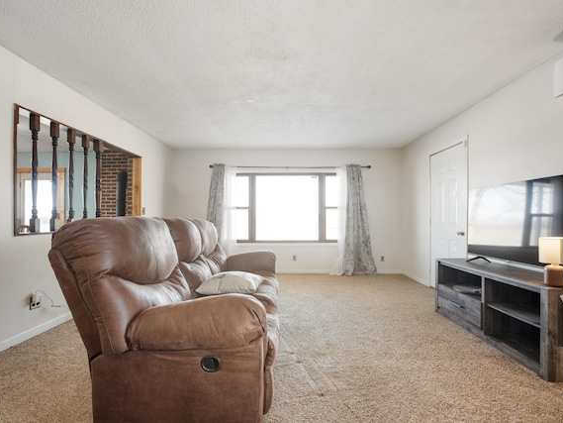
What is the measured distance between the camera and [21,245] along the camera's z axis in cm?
272

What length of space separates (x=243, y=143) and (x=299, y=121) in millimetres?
1528

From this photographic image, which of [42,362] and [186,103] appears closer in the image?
[42,362]

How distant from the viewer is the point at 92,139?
3.75 metres

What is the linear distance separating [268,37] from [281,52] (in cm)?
23

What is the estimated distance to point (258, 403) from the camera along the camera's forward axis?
1352 mm

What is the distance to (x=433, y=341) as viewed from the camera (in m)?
2.77

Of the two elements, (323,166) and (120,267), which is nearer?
(120,267)

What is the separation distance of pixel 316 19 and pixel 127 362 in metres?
2.19

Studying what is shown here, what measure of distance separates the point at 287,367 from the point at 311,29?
2.27 meters

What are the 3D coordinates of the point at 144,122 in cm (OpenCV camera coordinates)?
(-182, -118, 447)

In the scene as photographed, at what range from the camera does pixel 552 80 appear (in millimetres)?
2744

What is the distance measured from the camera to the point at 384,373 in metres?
2.17

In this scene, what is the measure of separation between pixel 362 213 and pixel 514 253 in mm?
3244

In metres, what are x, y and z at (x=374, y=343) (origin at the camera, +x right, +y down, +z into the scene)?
(0.74, 1.04, 2.70)

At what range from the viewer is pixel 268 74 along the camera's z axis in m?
3.01

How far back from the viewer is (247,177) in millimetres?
6300

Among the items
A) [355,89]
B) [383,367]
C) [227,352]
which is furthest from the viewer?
[355,89]

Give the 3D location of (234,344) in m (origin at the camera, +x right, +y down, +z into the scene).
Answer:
(-0.18, 0.51, 1.30)

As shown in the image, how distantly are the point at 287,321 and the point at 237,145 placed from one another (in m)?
3.50

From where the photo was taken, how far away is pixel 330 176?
6.31 metres

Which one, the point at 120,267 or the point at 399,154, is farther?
the point at 399,154

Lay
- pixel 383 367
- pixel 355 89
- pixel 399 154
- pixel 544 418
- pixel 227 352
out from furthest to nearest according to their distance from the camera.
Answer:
pixel 399 154
pixel 355 89
pixel 383 367
pixel 544 418
pixel 227 352
